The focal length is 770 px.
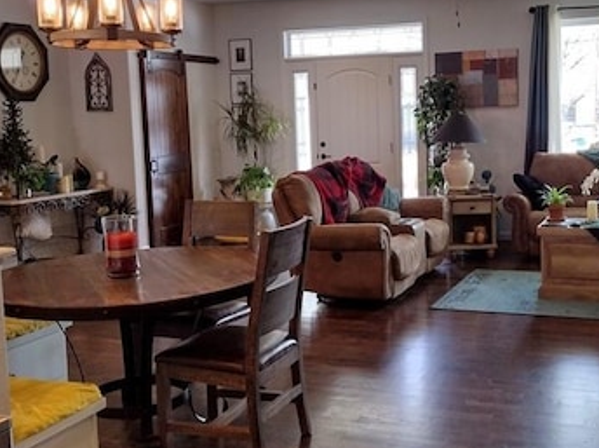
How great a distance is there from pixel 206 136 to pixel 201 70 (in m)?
0.70

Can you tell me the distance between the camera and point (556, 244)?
5250 mm

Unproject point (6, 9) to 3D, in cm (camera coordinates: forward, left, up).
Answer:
(649, 238, 175)

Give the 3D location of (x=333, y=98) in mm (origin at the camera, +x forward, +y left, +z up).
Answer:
(8028, -358, 1310)

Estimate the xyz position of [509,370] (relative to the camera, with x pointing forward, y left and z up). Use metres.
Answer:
(3.91, -1.08, -0.75)

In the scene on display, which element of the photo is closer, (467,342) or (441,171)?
(467,342)

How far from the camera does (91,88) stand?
23.4 feet

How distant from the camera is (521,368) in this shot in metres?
3.92

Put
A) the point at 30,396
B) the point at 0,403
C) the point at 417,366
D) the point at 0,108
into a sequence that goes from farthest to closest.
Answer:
the point at 0,108 → the point at 417,366 → the point at 30,396 → the point at 0,403

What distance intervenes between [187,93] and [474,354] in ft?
15.7

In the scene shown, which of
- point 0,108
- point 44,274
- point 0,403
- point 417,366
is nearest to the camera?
point 0,403

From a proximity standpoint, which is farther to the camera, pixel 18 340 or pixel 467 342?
pixel 467 342

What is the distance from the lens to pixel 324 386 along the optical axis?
3.85 metres

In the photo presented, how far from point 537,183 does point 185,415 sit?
13.9 ft

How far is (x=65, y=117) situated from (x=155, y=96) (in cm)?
83

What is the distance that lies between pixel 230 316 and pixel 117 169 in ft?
12.8

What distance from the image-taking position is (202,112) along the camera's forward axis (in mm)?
8234

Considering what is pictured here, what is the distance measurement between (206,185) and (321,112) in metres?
1.45

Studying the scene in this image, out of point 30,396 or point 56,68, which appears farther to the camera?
point 56,68

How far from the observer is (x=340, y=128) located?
806cm

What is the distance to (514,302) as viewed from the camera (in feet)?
17.1

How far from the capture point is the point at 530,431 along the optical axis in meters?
3.17

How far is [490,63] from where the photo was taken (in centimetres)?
737
